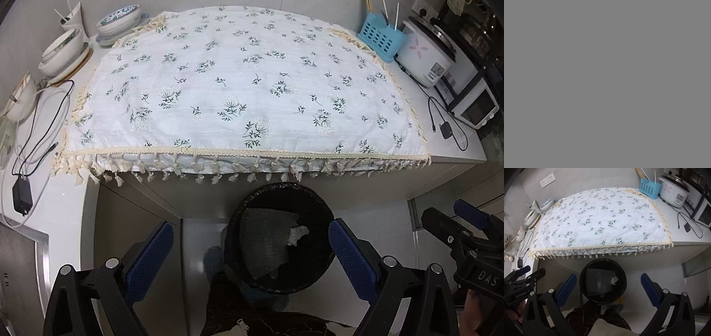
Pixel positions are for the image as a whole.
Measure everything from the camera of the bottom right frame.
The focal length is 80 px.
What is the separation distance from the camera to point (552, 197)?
484 millimetres

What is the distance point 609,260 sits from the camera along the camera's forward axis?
48.3 centimetres

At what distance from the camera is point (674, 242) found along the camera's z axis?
283mm

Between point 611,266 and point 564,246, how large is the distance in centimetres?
33.0

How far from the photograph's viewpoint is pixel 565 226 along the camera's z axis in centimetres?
36.4

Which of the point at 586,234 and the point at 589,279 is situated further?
the point at 589,279

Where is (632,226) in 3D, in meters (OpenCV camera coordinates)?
(0.095, -0.106, 0.312)

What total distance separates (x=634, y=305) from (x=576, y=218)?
113.4 cm

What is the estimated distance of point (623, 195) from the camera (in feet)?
1.44

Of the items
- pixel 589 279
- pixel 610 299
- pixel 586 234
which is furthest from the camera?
pixel 589 279

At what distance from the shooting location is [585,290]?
1.430 ft

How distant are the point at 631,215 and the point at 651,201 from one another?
22.9 cm

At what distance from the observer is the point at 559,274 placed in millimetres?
573

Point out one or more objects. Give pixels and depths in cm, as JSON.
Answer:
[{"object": "crumpled white tissue", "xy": [614, 280], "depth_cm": 56.6}, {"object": "grey bubble-wrap sheet", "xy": [598, 281], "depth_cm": 52.0}, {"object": "floral cloth", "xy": [602, 222], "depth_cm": 34.3}]

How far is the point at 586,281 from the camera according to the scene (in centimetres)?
47.5

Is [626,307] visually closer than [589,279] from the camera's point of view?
No

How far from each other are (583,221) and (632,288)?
0.97m

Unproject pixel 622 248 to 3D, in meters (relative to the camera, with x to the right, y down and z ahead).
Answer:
(0.055, -0.015, 0.319)
